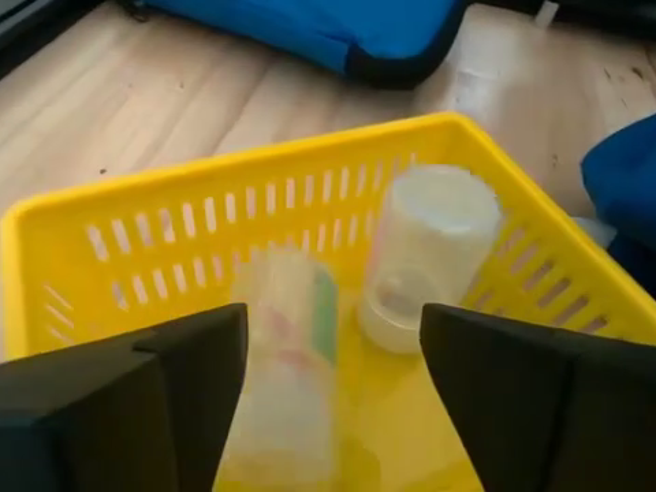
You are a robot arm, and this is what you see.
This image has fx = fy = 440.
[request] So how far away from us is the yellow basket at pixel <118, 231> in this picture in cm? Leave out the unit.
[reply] 13.0
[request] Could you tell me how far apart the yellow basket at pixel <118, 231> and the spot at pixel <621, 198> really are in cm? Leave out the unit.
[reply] 14.9
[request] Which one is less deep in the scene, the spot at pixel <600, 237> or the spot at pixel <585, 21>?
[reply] spot at pixel <600, 237>
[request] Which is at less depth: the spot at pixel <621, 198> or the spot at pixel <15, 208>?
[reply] spot at pixel <15, 208>
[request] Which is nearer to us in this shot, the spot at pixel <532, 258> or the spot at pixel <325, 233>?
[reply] spot at pixel <532, 258>
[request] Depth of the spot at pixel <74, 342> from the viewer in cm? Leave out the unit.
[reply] 11.7
